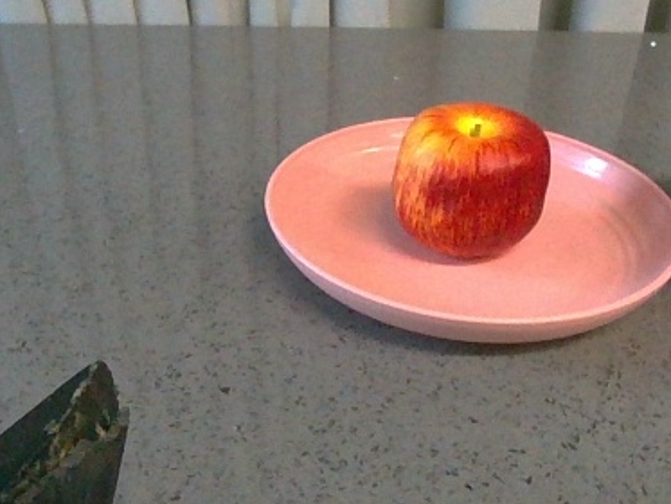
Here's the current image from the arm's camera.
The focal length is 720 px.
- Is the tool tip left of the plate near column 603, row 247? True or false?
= True.
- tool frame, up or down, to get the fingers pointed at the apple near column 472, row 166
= down
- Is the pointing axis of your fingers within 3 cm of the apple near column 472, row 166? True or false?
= False.
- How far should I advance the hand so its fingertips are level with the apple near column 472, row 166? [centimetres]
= 19.3
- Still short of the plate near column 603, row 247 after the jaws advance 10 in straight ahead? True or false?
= False.
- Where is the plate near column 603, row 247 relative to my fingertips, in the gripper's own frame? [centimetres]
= 11.8 right, 11.5 down, 21.5 forward
